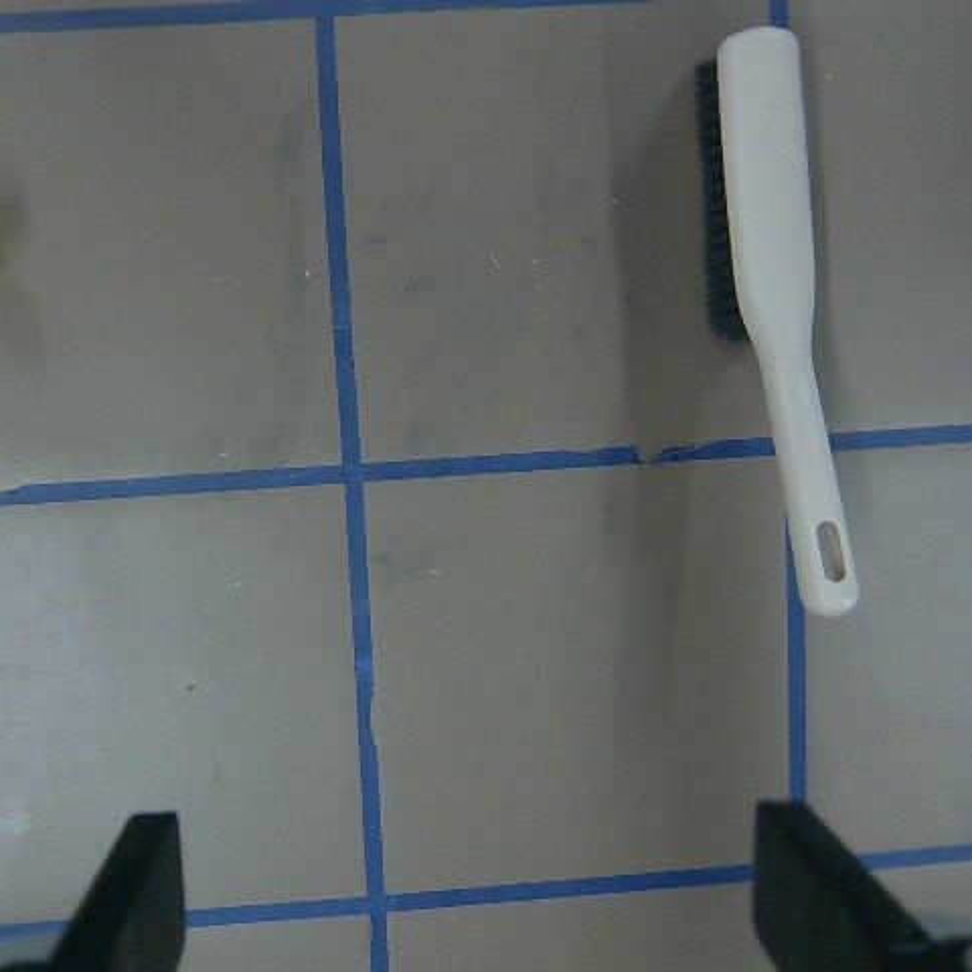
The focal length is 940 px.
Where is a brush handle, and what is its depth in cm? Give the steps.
Pixel: (817, 517)
Endpoints: (783, 357), (835, 617)
Apparent size = √((835 − 783)² + (617 − 357)²) = 265 px
True size ≈ 12.2 cm
Distance = focal length × true size / apparent size = 940 × 12.2 / 265 = 43.3 cm
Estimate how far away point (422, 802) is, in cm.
51.5
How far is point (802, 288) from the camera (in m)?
0.440
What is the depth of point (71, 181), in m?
0.476
